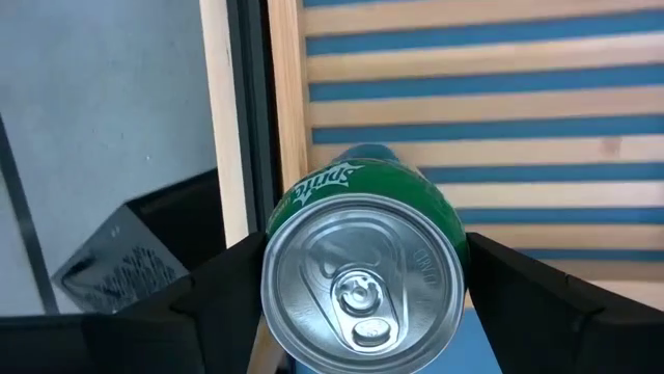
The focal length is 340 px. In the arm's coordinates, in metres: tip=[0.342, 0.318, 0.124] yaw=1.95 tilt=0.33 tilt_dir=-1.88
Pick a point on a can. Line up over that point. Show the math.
Can: at (363, 289)
Where the gripper would land: (366, 248)
Offset right in the image ≈ 0.003 m
Offset up in the image ≈ -0.003 m
Image right, in the arm's axes = (cos(yaw), sin(yaw)) = (cos(1.95), sin(1.95)) = (-0.370, 0.929)
Image up, in the arm's axes = (-sin(yaw), cos(yaw)) = (-0.929, -0.370)
Move = offset right * image right + offset up * image up = 0.003 * (-0.370, 0.929) + (-0.003) * (-0.929, -0.370) = (0.002, 0.004) m
New position = tip + move = (0.342, 0.318) + (0.002, 0.004) = (0.344, 0.322) m
Length of the move = sqrt(0.002^2 + 0.004^2) = 0.004 m
Lined up already (within 0.02 m)? 0.004 < 0.02, so yes
